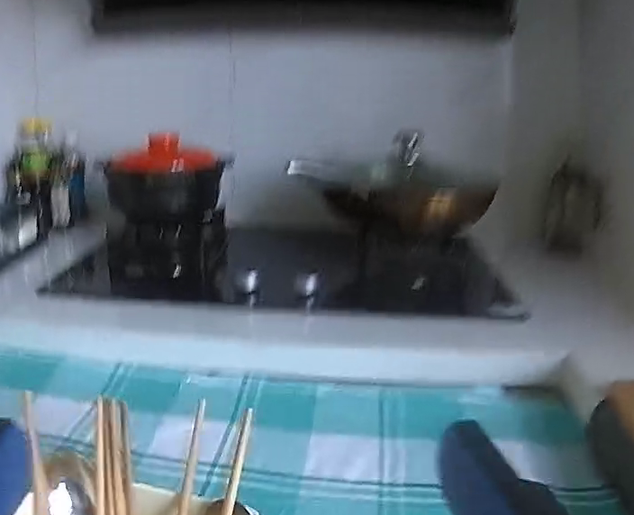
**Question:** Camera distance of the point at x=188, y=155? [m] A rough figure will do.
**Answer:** 0.94 meters

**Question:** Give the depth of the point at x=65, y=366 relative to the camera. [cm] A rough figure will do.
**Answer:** 70 centimeters

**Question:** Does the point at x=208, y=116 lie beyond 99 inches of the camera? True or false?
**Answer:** false

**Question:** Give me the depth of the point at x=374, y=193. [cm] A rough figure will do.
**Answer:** 82 centimeters

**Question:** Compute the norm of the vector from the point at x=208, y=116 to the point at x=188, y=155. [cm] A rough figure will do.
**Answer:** 29 centimeters

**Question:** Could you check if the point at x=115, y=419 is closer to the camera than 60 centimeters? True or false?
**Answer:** true

